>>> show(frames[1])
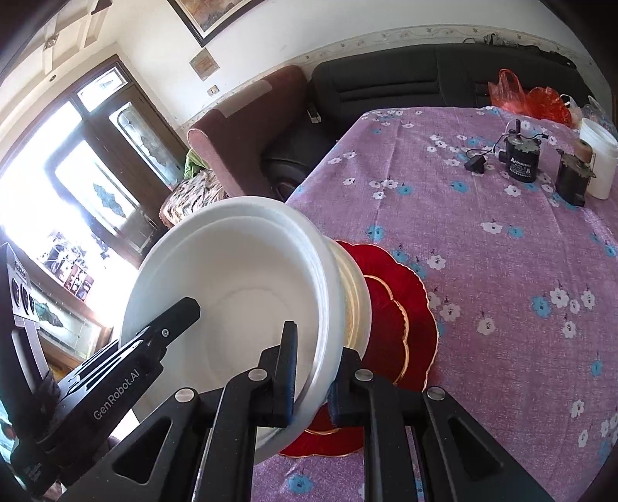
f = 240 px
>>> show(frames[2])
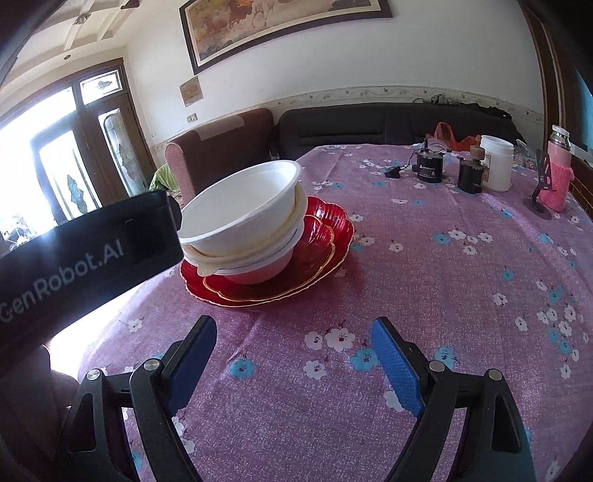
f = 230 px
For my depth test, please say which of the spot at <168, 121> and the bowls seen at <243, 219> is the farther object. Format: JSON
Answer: {"value": "spot at <168, 121>"}
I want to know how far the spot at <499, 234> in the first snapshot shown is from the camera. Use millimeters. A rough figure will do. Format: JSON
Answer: {"value_mm": 206}
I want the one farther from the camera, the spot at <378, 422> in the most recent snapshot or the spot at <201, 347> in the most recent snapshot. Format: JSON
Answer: {"value": "spot at <378, 422> in the most recent snapshot"}
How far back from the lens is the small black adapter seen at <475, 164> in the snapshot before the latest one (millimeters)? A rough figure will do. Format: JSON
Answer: {"value_mm": 264}
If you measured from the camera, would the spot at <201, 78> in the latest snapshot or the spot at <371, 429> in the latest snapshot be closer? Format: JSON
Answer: {"value": "spot at <371, 429> in the latest snapshot"}
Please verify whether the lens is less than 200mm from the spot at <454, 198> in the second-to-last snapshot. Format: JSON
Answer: {"value": false}
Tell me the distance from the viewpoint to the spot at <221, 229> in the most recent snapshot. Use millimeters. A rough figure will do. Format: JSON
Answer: {"value_mm": 167}
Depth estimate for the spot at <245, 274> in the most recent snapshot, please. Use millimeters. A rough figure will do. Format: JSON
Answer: {"value_mm": 223}
